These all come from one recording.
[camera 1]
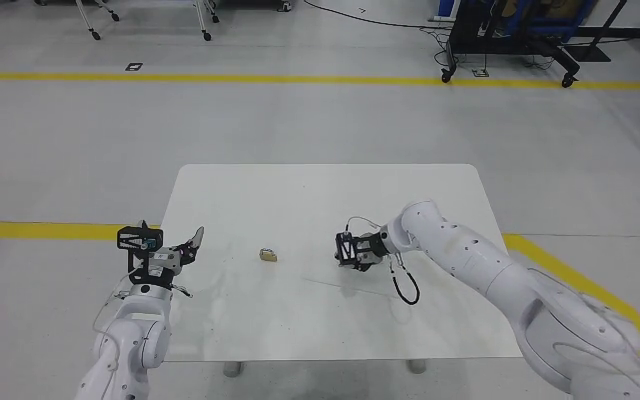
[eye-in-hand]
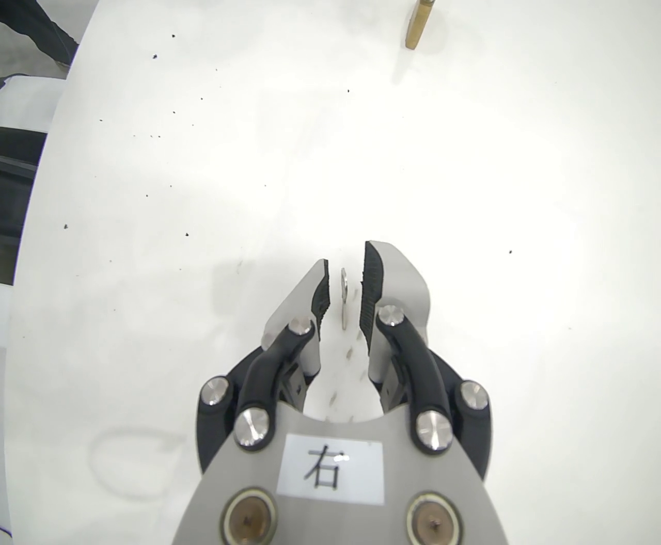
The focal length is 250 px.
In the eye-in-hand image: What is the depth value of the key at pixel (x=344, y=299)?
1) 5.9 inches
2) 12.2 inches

1

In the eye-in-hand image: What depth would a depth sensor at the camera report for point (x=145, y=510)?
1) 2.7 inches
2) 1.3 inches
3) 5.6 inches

3

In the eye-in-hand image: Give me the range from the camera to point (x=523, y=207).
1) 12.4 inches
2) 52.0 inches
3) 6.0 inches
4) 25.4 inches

3

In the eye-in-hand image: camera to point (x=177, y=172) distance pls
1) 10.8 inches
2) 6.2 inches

2

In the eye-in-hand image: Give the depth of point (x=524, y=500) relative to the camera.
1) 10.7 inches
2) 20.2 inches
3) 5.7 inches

3

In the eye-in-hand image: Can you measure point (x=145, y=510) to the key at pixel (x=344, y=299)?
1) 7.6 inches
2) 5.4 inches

1

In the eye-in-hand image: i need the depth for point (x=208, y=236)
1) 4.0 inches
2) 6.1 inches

2

